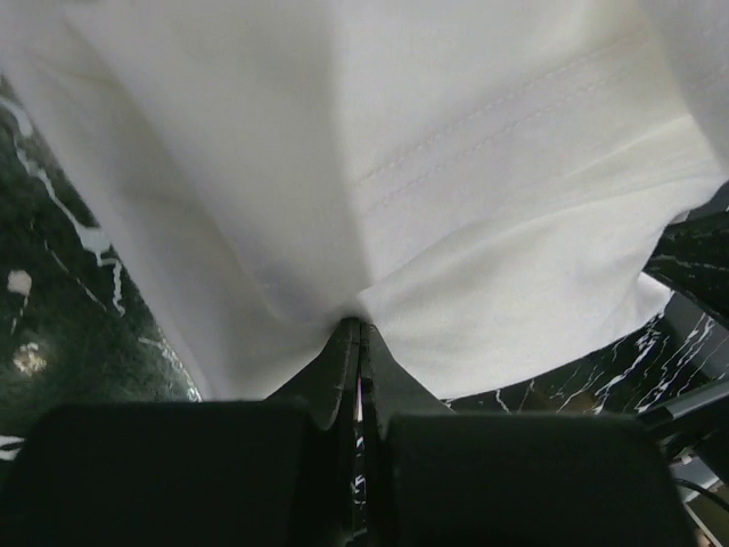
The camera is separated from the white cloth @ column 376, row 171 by 12.2 centimetres.
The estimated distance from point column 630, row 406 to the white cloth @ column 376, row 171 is 31.7 centimetres.
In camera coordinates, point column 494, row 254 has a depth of 14.9 centimetres.
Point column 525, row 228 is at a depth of 14.7 centimetres.
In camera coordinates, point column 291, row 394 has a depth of 8.6 centimetres.
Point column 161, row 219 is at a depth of 10.6 centimetres.
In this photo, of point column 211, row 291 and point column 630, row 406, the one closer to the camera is point column 211, row 291.
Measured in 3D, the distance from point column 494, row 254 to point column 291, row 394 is 9.0 centimetres.
